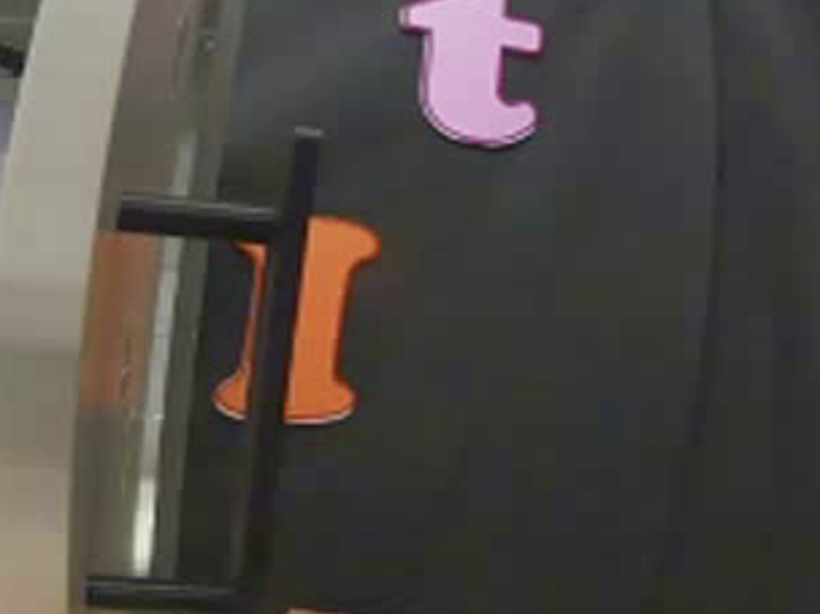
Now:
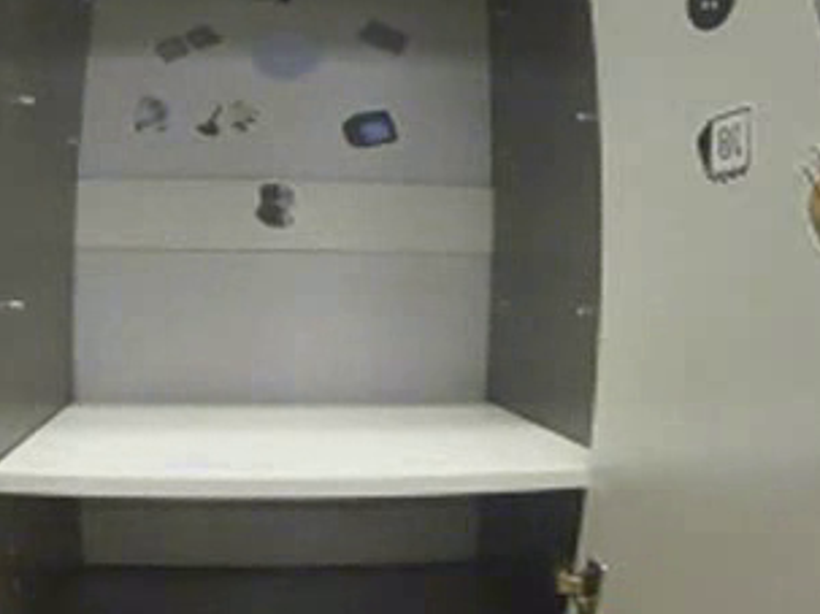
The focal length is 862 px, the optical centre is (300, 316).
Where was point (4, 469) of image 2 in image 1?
out of view
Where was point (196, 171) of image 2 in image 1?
out of view
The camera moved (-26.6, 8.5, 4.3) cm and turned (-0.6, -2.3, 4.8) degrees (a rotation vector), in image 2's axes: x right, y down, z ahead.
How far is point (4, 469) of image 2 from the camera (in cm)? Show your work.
In image 1: out of view, so can't triangulate
Depth by eye ≈ 48.0 cm
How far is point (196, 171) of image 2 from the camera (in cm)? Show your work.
In image 1: out of view, so can't triangulate
Depth by eye ≈ 76.5 cm
